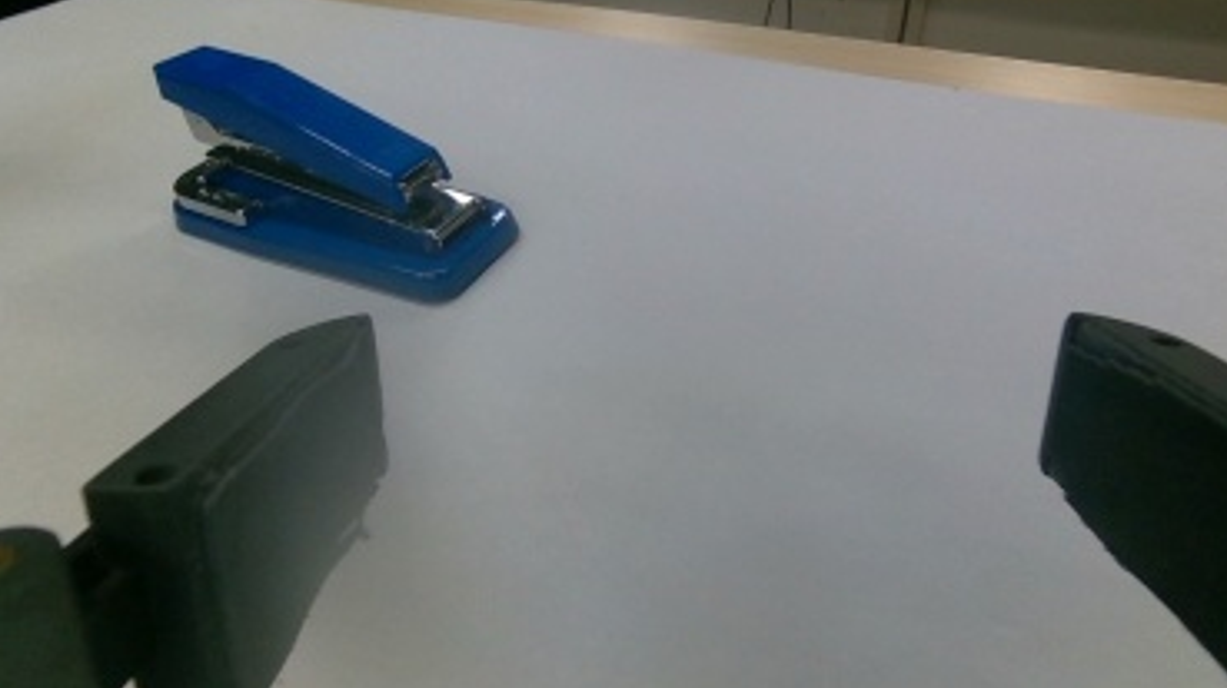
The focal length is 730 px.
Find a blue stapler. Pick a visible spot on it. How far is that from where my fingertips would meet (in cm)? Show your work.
Where the fingertips would meet: pixel (704, 337), depth ≈ 11.2 cm
Blue stapler: pixel (317, 191), depth ≈ 24.9 cm
Forward = object depth - fingertip depth = 24.9 - 11.2 = 13.7 cm
Right of the fingertips ≈ -12.3 cm
Down from the fingertips ≈ -4.2 cm
Distance = √(forward² + right² + down²) = √(13.7² + (-12.3)² + (-4.2)²) = 18.9 cm
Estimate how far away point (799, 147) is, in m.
0.30
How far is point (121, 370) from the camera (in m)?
0.22
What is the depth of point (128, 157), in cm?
32.4
